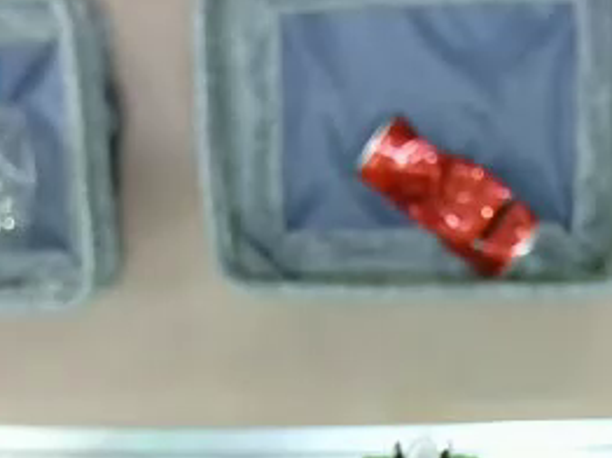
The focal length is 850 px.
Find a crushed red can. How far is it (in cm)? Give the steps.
Pixel: (447, 192)
Opposite edges: (374, 134), (523, 254)
Span in pixels = √((523 − 374)² + (254 − 134)²) = 191 px
Physical span ≈ 12.6 cm
Depth = focal length × physical span ÷ span in pixels = 850 × 12.6 ÷ 191 = 56.1 cm
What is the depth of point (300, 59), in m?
0.58
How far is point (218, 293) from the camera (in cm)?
62.8
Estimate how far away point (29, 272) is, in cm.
61.6
